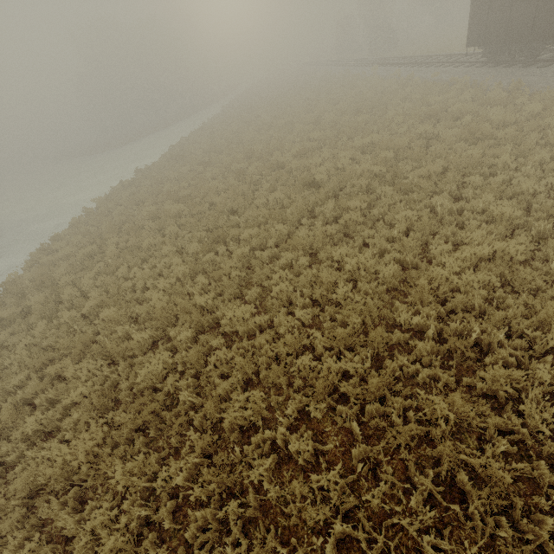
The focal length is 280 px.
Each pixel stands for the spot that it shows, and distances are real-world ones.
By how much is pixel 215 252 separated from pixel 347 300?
5.43 meters

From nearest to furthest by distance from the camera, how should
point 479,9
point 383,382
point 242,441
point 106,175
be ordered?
point 383,382
point 242,441
point 479,9
point 106,175

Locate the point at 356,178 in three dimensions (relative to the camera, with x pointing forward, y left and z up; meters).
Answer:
(9.77, -2.79, 3.46)

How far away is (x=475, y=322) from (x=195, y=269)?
7.54 m

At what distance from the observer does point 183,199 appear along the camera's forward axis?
45.1 ft

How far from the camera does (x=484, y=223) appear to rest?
657 centimetres

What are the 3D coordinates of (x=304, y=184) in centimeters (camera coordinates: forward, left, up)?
(1123, -111, 374)

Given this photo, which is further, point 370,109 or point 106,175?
point 106,175

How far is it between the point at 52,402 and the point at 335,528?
6916 mm

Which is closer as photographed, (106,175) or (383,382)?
(383,382)

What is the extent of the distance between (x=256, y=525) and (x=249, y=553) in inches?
17.0

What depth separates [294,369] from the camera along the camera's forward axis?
516 cm

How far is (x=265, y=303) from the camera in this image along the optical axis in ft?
23.9

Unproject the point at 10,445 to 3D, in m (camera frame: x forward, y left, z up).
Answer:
(5.82, 5.59, -3.54)

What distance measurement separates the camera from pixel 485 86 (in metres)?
14.0

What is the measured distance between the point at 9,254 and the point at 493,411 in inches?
963

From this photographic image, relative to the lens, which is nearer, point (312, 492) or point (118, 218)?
point (312, 492)

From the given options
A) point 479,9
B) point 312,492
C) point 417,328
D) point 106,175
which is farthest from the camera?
point 106,175

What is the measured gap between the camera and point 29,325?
9.38 metres

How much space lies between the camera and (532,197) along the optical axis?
715 cm

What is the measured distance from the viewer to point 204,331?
23.4 ft
